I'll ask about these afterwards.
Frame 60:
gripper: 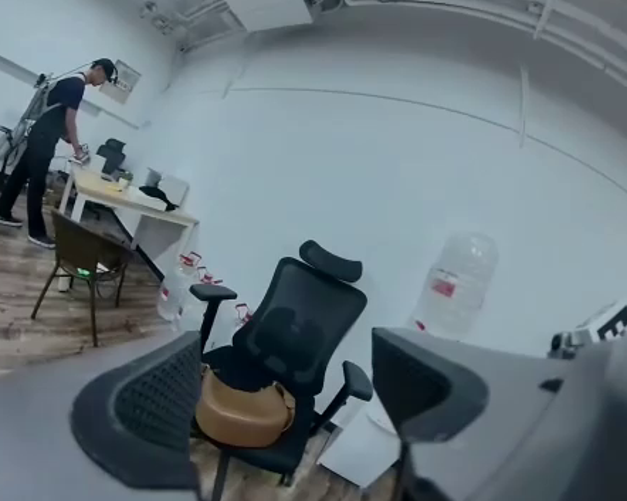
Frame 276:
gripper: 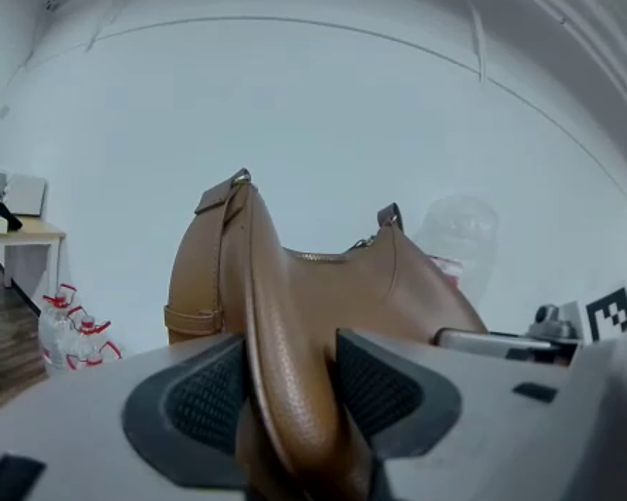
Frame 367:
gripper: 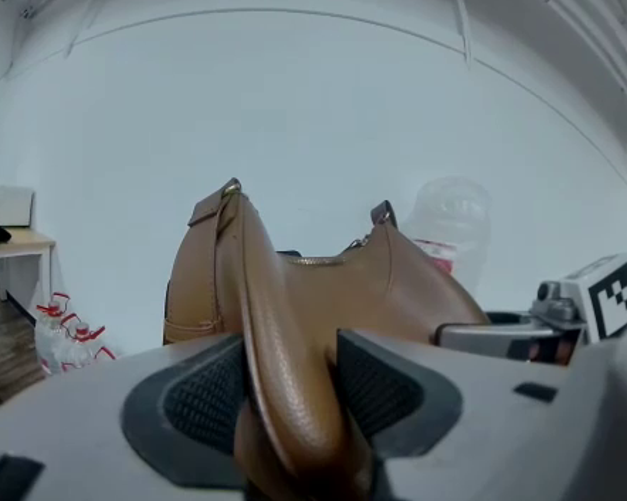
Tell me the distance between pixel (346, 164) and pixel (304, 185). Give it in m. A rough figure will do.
roughly 0.2 meters

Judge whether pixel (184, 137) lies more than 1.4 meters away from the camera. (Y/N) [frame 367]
N

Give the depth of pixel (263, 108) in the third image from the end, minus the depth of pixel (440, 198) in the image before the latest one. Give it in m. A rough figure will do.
0.8 meters

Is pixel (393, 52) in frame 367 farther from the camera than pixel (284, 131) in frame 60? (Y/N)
N

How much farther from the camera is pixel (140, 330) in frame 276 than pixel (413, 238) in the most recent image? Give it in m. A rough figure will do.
0.1 meters

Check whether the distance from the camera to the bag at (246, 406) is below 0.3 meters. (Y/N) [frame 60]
N

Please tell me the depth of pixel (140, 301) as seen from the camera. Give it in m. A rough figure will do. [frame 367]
roughly 0.8 meters

